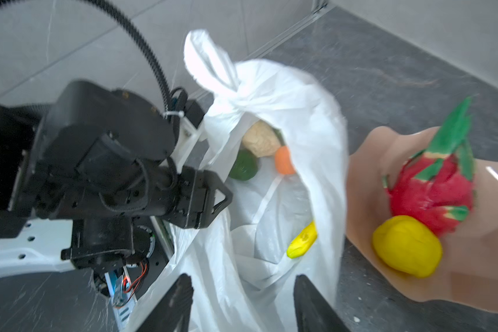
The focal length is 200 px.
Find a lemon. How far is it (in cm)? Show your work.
Position in the image: (406, 243)
Edge pixels: (392, 268), (423, 224)
Apparent span = √((423 - 392)² + (268 - 224)²) = 54 px
Real span ≈ 6.9 cm
Depth = focal length · real span / apparent span = 200 · 6.9 / 54 = 25.6 cm
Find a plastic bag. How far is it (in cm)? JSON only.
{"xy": [278, 95], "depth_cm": 18.0}
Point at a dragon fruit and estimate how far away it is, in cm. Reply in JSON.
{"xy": [430, 189], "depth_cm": 27.3}
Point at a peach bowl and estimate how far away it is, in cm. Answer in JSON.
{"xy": [475, 283], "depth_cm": 27.1}
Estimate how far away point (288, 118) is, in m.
0.180
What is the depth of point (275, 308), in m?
0.311
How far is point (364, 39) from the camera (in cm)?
52.5
